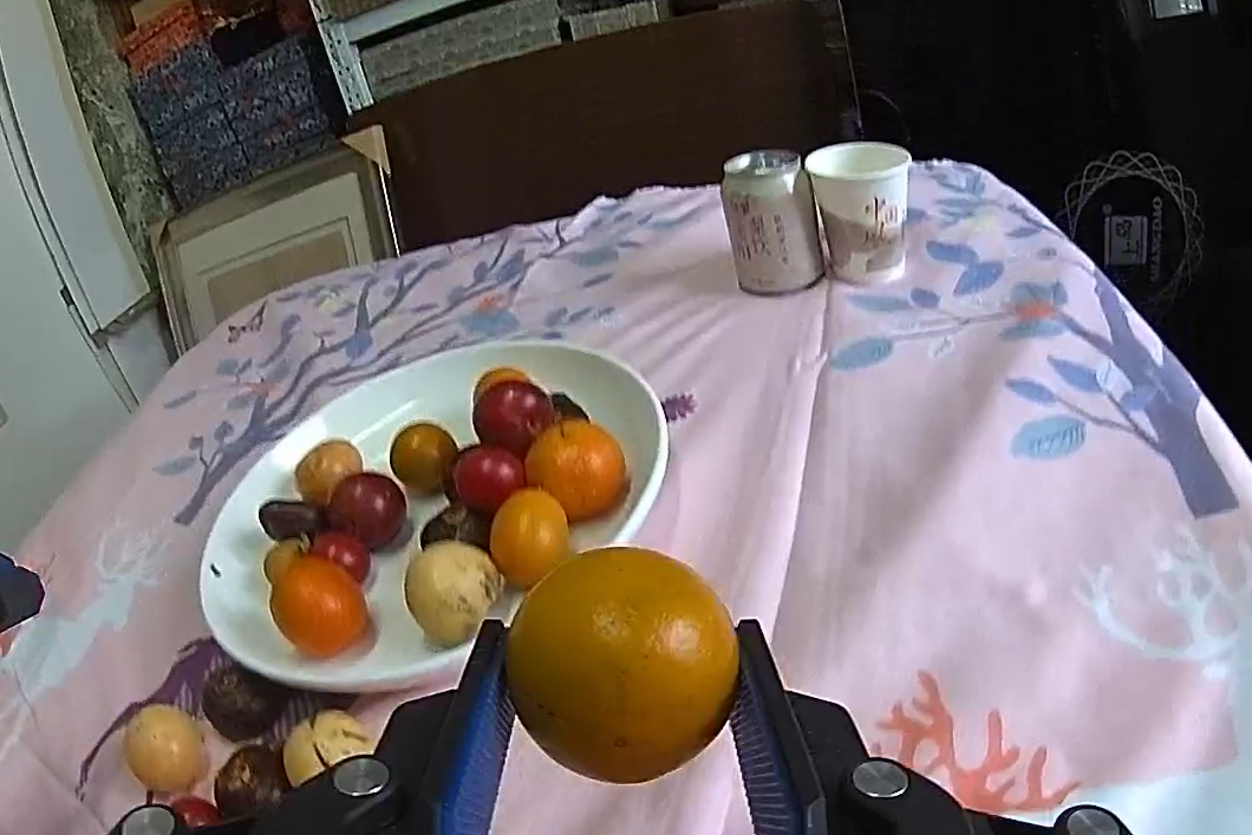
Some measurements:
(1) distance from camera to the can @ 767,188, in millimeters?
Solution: ~455 mm
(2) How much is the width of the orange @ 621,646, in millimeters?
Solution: ~35 mm
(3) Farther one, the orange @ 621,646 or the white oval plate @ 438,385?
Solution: The white oval plate
